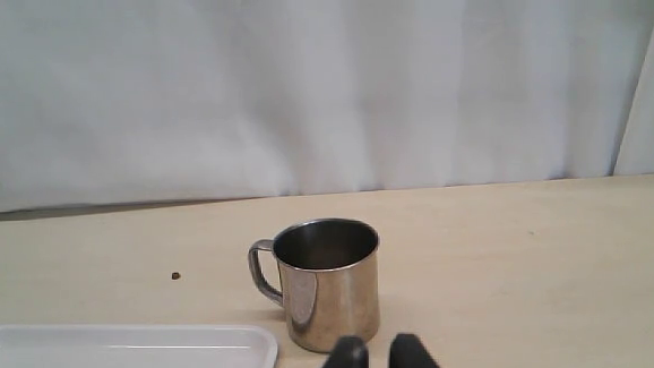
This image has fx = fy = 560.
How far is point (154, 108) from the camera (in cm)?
63.2
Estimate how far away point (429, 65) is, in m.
0.617
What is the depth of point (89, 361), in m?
0.439
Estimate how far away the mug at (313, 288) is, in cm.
45.2
